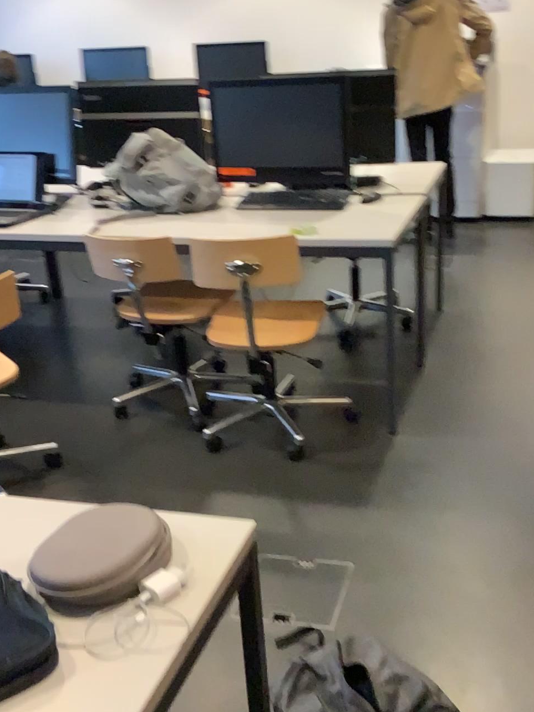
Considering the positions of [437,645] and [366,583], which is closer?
[437,645]

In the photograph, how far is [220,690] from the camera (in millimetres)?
2026

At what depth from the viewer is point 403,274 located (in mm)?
3304

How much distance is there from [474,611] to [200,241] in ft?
4.93

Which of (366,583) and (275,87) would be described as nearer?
(366,583)

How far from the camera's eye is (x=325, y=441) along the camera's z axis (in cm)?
316

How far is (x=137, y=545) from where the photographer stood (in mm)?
1237

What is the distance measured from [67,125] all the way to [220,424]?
1.63 meters

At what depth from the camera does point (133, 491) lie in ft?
9.57

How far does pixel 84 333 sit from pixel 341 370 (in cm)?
142

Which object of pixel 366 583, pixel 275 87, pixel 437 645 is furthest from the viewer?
pixel 275 87

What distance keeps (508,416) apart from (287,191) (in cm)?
124

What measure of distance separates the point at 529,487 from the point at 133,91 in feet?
8.17

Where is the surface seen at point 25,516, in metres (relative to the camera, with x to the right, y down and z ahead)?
(-0.38, 0.25, 1.41)

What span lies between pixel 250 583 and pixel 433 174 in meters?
2.95

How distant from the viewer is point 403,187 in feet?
11.8

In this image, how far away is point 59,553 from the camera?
1.23 m

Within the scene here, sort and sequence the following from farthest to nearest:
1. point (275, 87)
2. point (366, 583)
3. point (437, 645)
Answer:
point (275, 87), point (366, 583), point (437, 645)

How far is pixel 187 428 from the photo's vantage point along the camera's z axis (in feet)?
11.0

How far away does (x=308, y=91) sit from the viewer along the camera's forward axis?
3416 mm

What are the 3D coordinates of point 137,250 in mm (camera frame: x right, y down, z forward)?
(-459, -378, 3183)

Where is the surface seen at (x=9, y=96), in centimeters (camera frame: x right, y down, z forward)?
(-108, -109, 379)
